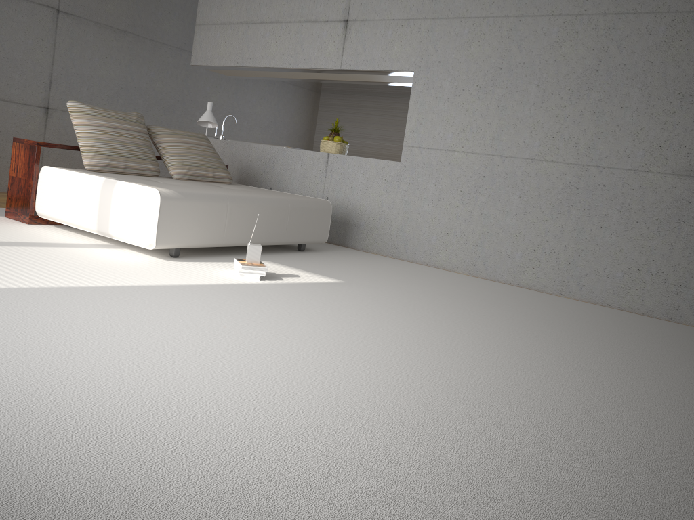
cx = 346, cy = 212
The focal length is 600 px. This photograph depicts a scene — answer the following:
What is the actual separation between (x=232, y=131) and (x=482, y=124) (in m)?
5.49

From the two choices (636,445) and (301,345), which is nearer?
(636,445)

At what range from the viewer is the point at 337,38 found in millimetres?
6791

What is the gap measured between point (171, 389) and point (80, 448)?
1.60ft

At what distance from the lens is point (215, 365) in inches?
93.2

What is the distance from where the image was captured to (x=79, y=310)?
9.34 ft

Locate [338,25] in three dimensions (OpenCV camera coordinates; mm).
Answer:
(-96, -2117, 6786)

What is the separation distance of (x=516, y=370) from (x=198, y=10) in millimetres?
6853

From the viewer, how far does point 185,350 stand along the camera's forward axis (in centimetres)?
250

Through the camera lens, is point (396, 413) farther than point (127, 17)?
No

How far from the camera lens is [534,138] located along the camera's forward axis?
18.1ft

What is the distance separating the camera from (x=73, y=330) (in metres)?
2.55

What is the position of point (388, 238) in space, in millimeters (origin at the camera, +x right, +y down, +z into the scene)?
(435, 282, 6362)

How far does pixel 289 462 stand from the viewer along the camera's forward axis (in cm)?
169

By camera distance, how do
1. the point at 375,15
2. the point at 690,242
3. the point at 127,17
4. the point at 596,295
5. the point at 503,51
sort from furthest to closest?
the point at 127,17, the point at 375,15, the point at 503,51, the point at 596,295, the point at 690,242

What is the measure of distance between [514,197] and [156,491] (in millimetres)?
4699

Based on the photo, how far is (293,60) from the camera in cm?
714

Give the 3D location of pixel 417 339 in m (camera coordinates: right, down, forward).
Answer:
(0.38, 0.68, 3.20)

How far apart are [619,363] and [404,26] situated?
4207 mm

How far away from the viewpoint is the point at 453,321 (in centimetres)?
375

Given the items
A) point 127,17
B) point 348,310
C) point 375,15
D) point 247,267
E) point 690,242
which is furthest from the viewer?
point 127,17

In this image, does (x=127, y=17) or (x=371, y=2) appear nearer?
(x=371, y=2)

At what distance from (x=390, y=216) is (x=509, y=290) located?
5.23ft
